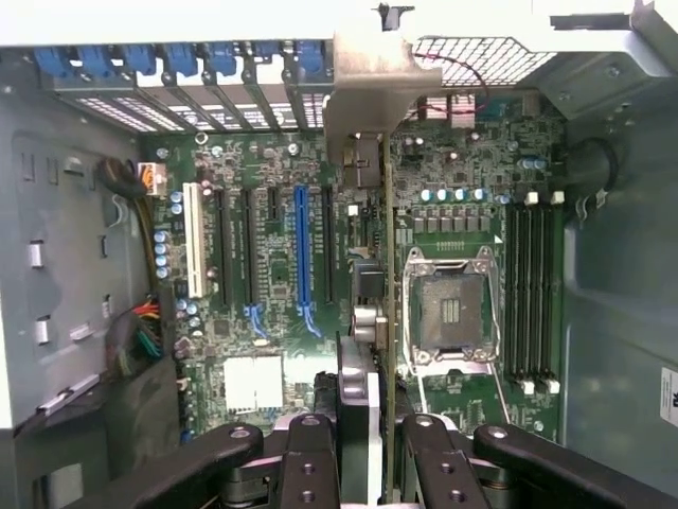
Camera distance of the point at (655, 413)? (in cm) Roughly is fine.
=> From the viewpoint of this photo, the point at (655, 413) is 24 cm away.
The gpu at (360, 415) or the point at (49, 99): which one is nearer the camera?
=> Of the gpu at (360, 415) and the point at (49, 99), the shallower in depth is the gpu at (360, 415).
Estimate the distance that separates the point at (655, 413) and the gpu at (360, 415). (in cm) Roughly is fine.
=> From the point at (655, 413) to the gpu at (360, 415) it is 22 cm.
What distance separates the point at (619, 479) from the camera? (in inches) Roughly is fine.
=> The distance between the lens and the point at (619, 479) is 3 in.
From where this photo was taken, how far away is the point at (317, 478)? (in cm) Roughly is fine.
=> The point at (317, 478) lies at roughly 8 cm from the camera.
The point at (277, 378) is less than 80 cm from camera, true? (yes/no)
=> yes
